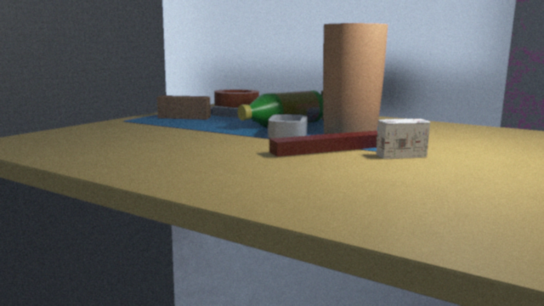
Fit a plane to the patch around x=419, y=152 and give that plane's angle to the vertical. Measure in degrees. 0°
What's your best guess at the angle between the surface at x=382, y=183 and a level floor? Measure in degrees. 0°
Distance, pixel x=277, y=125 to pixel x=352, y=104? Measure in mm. 137 millimetres
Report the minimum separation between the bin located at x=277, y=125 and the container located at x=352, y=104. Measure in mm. 31 millimetres
